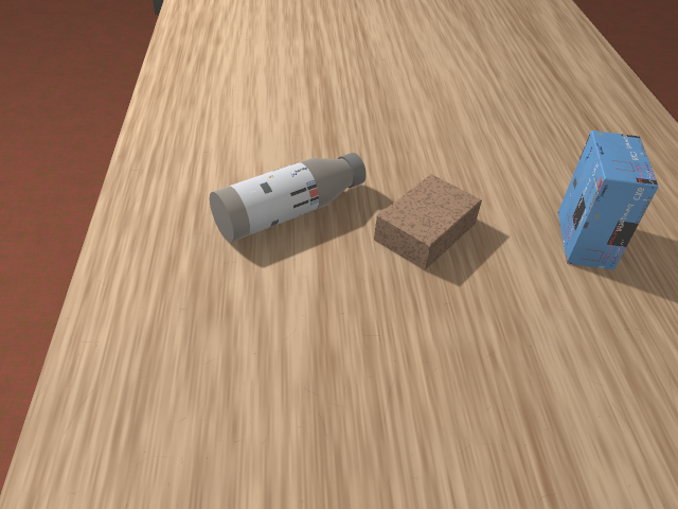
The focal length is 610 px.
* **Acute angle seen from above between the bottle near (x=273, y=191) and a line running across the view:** 34 degrees
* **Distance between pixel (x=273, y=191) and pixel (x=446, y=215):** 14.6 centimetres
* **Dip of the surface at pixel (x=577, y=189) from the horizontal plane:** 90 degrees
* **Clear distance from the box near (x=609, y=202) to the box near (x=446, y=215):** 7.7 centimetres
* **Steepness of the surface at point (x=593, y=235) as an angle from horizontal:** 90 degrees
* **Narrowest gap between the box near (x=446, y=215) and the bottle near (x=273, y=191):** 4.4 centimetres
